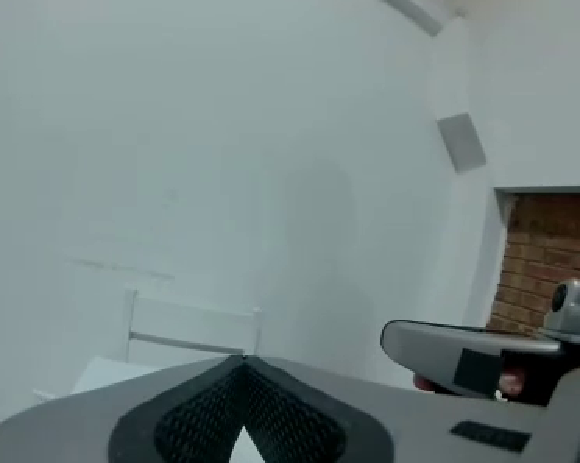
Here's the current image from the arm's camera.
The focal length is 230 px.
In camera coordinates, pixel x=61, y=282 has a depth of 0.41 metres.
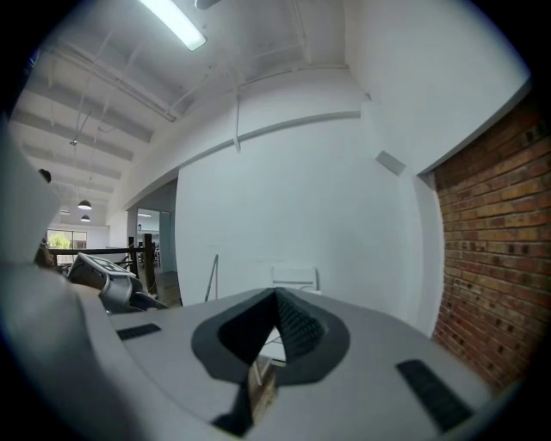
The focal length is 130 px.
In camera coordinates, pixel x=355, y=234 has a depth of 0.84 metres.
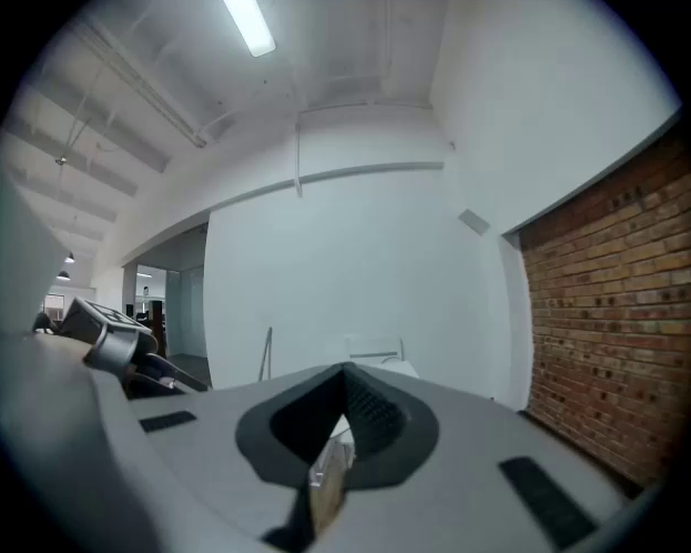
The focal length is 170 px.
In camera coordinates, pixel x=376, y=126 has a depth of 1.25 metres.
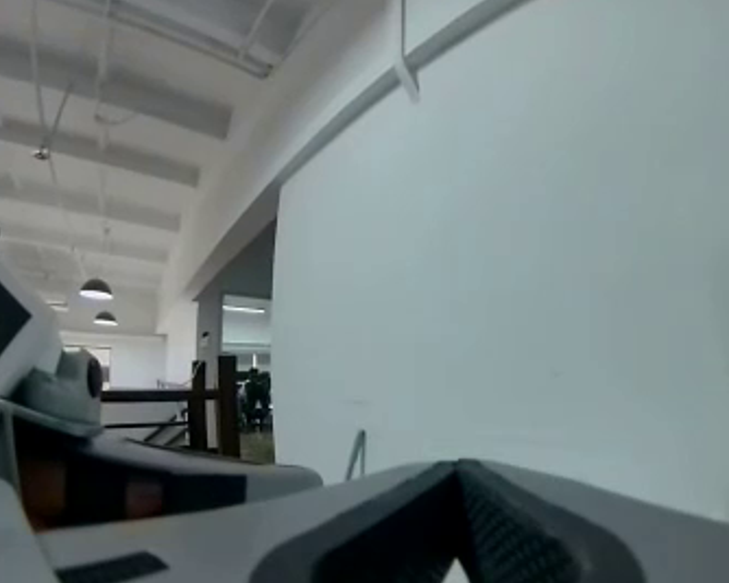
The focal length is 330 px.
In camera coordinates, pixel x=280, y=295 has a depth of 1.57 metres.
